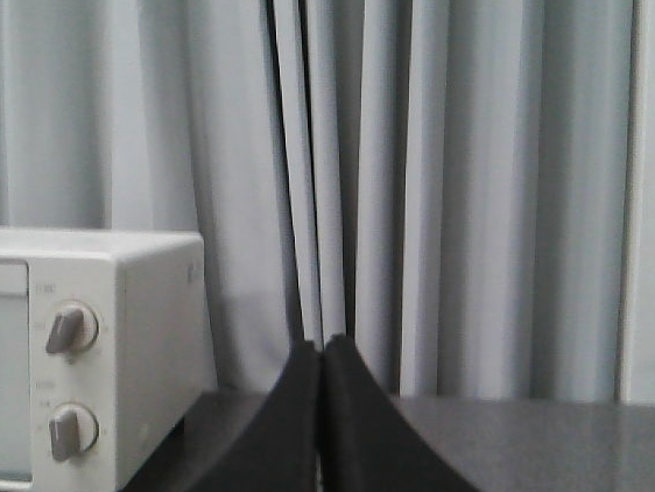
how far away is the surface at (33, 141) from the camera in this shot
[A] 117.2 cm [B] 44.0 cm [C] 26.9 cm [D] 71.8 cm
D
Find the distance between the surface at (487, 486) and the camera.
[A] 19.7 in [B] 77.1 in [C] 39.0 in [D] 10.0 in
A
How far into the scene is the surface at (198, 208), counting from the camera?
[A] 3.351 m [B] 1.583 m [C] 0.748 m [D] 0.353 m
C
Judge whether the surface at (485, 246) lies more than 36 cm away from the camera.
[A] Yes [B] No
A
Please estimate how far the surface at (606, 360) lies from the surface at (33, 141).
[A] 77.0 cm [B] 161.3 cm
A
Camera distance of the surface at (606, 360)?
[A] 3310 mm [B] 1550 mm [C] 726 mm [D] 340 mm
C
